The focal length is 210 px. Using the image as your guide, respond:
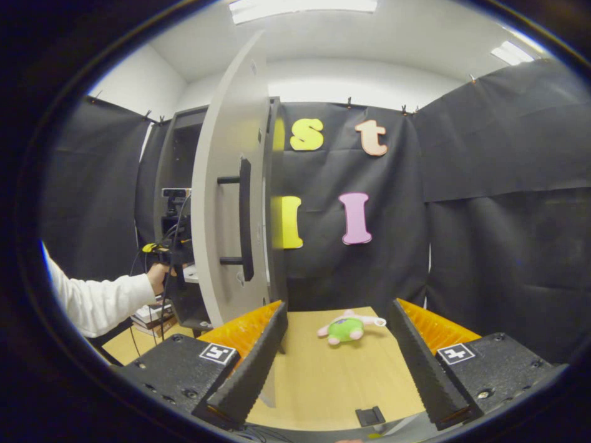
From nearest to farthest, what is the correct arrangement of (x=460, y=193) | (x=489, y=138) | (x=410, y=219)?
(x=489, y=138), (x=460, y=193), (x=410, y=219)

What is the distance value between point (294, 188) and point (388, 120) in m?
0.777

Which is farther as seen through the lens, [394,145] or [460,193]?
[394,145]

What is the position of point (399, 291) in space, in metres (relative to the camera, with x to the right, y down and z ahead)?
(0.603, 0.477, 1.003)

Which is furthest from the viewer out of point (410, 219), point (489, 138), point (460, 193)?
point (410, 219)

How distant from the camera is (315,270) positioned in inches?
41.88

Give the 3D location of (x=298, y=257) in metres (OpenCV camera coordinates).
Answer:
(0.013, 0.221, 1.073)

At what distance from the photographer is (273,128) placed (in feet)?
1.705

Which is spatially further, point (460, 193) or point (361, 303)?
point (361, 303)

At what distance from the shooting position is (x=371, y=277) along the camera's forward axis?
3.365 ft

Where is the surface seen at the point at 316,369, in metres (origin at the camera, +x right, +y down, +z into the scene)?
(0.032, 0.539, 0.479)

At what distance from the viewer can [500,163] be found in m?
0.441

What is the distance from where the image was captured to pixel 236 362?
0.227 feet

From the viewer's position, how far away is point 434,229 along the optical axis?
0.908m

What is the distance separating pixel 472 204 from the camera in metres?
0.637

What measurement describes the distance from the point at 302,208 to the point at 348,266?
1.440ft

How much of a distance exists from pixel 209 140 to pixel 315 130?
1065 millimetres

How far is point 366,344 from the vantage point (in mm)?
582

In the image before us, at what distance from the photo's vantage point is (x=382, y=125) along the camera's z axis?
1.025m

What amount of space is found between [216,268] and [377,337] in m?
0.745

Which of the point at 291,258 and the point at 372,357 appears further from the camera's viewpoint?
the point at 291,258

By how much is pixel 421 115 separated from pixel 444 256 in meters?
0.979

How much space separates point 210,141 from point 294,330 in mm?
869
